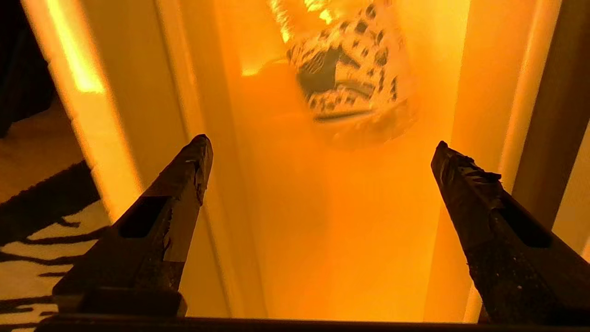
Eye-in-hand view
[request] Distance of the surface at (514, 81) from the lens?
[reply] The camera is 16.1 cm from the surface at (514, 81).
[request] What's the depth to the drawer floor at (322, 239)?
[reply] That's 26.9 cm.
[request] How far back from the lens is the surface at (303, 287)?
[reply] Close to 29.1 cm.
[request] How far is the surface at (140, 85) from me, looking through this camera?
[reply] The camera is 13.5 cm from the surface at (140, 85).
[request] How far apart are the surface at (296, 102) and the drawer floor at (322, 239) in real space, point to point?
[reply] Estimated: 12.6 cm.
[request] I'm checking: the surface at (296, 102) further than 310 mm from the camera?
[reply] no
